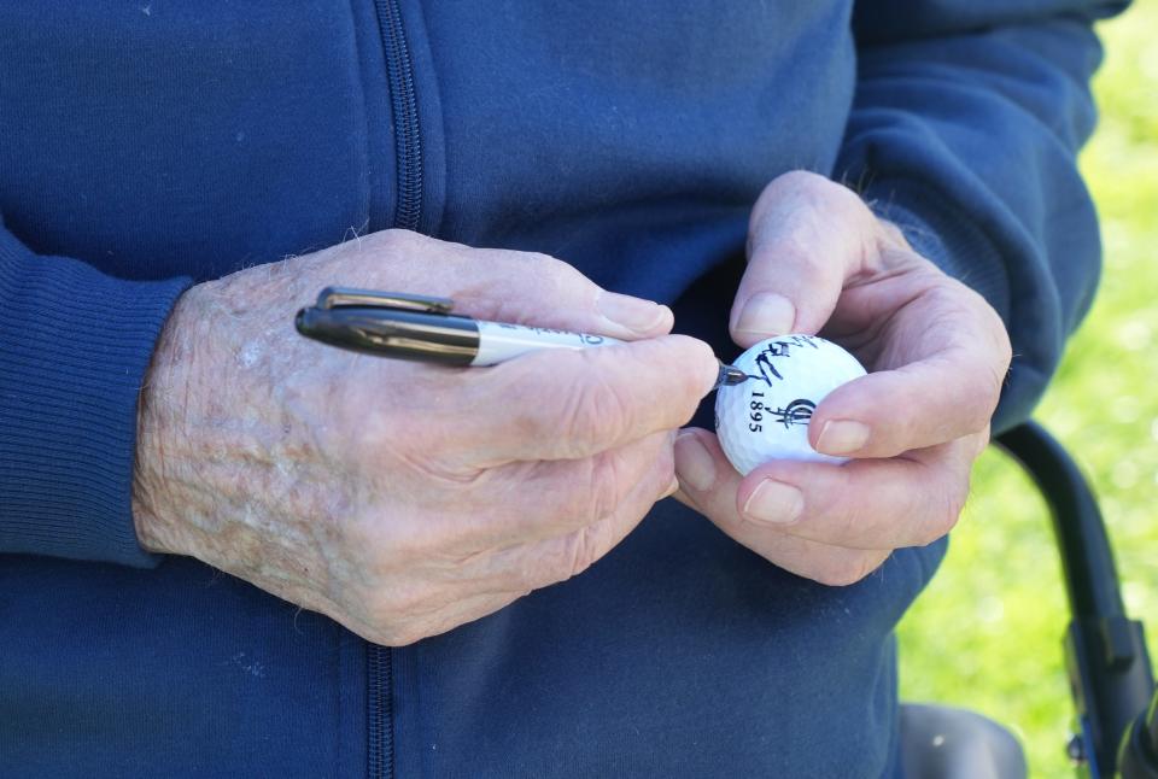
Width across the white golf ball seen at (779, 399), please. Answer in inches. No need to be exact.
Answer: 2 inches.
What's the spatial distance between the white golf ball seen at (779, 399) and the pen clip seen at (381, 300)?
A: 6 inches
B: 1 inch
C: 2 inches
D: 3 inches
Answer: A
